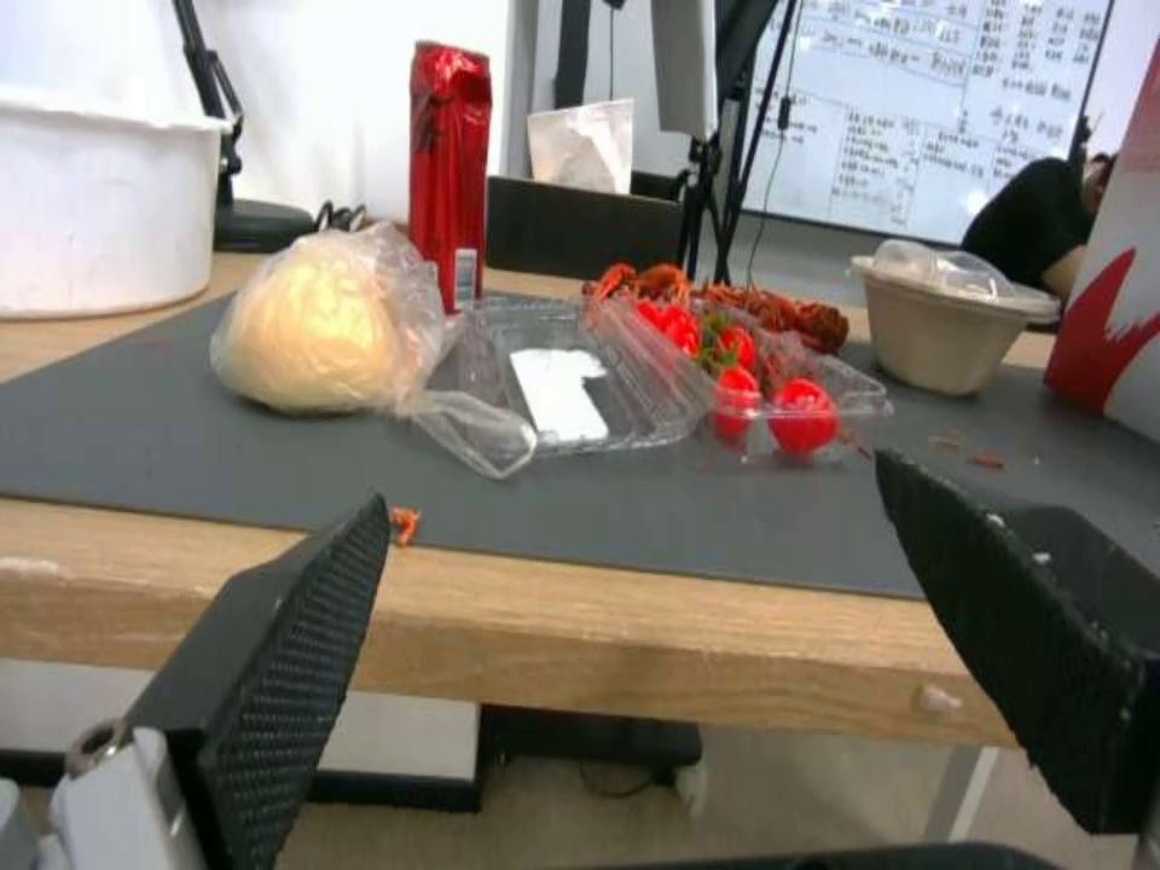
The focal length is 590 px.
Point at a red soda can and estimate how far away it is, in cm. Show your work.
Position in the image: (448, 76)
Endpoints: (410, 177), (485, 178)
Apparent span = sqrt((485 - 410)^2 + (178 - 177)^2) = 75 px
True span ≈ 5.2 cm
Distance = focal length * true span / apparent span = 590 * 5.2 / 75 = 40.9 cm
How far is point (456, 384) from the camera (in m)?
0.323
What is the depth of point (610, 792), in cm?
114.7
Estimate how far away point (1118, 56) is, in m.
2.363
